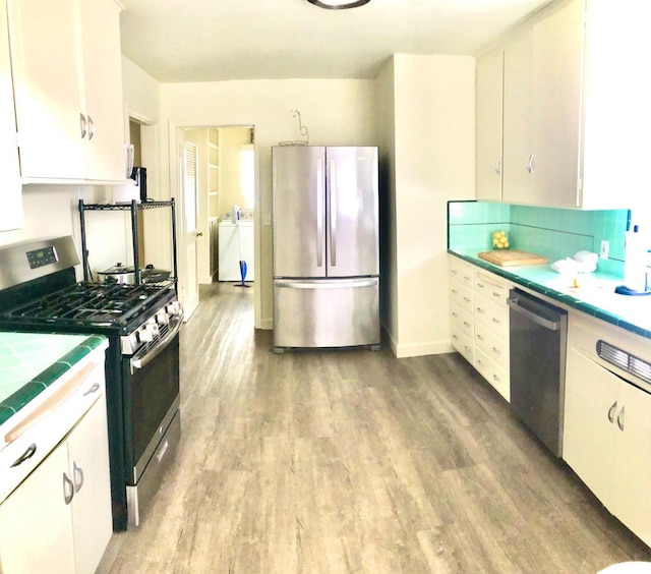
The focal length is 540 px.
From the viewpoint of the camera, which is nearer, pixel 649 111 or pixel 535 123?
pixel 649 111

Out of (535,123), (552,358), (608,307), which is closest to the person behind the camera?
(608,307)

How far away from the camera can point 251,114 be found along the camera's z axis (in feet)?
16.7

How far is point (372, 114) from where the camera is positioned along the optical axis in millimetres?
5062

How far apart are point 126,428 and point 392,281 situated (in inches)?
113

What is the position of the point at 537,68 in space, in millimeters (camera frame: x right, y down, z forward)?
(1234, -1270, 3172)

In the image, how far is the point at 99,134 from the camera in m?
2.60

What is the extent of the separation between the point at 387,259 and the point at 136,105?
7.96ft

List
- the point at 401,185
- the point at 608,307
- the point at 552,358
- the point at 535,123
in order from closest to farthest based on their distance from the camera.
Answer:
the point at 608,307
the point at 552,358
the point at 535,123
the point at 401,185

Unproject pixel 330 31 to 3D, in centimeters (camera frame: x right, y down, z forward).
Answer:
(3, -167, 355)

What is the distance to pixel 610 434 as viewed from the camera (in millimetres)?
2121

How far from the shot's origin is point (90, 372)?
176 cm

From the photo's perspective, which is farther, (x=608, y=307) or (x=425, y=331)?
(x=425, y=331)

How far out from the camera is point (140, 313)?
7.25 ft

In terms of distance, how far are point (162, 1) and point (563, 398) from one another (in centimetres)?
291

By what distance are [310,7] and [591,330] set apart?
2.28 metres

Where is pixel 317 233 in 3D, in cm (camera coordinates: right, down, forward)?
(-6, -43, 439)

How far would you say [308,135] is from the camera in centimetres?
509

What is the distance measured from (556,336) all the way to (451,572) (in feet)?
3.85

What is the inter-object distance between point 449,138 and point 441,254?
2.99ft

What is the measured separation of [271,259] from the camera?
5.20 m

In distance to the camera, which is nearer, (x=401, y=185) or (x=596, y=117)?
(x=596, y=117)

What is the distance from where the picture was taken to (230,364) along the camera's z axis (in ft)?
14.3
